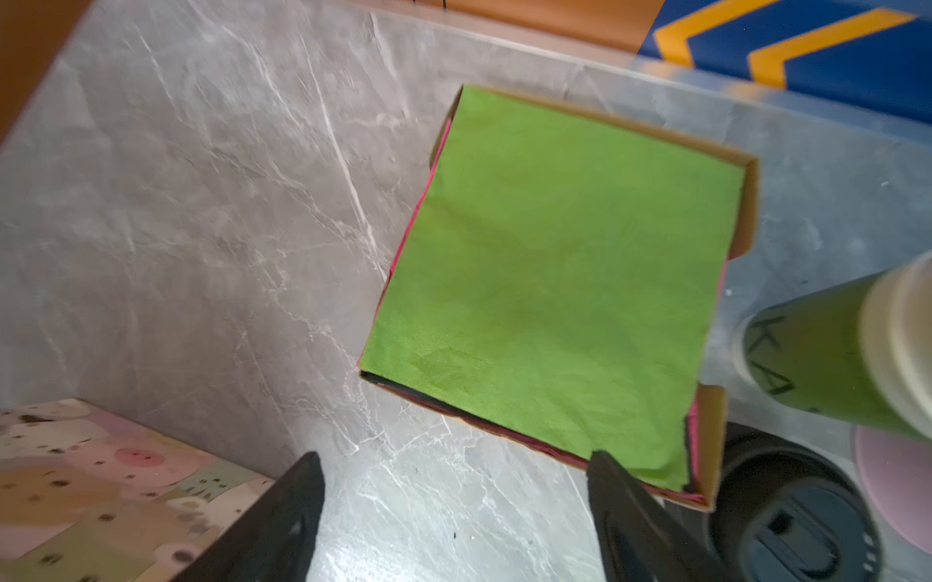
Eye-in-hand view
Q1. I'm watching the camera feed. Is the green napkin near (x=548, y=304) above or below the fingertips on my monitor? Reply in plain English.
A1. The green napkin near (x=548, y=304) appears above the fingertips in the photo.

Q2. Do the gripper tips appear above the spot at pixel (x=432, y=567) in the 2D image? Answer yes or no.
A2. Yes.

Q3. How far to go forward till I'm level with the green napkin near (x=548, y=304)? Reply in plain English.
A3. Counting only the direction the gripper points, the green napkin is ahead of the jaw tips by 5.0 inches.

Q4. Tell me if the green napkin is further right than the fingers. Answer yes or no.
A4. Yes

